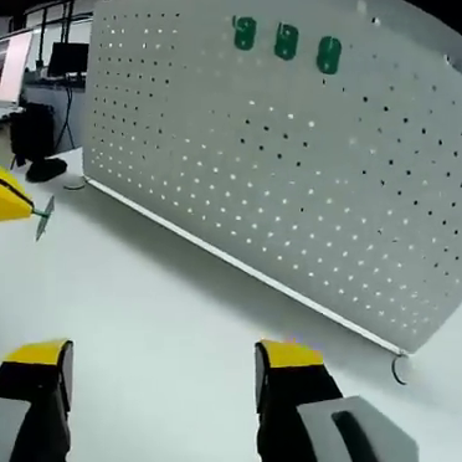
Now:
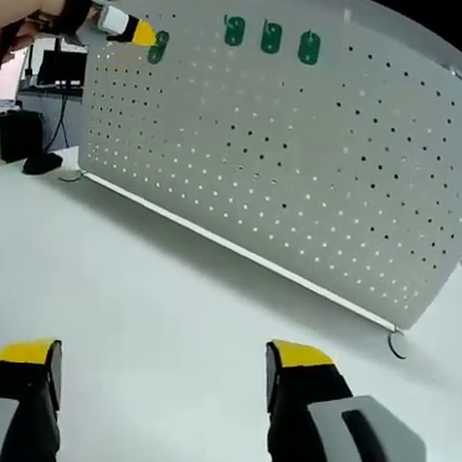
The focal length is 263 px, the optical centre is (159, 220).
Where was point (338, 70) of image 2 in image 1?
[360, 81]
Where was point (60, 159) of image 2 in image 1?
[64, 164]
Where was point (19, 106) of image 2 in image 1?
[23, 107]
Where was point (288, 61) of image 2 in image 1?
[303, 68]
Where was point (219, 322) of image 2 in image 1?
[220, 350]
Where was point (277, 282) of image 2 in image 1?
[284, 304]
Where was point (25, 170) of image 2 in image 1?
[29, 177]
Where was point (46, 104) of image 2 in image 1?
[56, 97]
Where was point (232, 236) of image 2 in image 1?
[241, 255]
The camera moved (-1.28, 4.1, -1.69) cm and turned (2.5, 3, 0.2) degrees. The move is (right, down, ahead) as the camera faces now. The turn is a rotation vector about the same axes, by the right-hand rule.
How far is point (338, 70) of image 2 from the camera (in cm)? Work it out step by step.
Match in image 1: (360, 81)
Lens distortion: too large to triangulate
Estimated depth: about 22.1 cm
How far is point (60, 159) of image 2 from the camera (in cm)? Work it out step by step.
Match in image 1: (64, 164)
Lens distortion: too large to triangulate
Estimated depth: about 58.1 cm
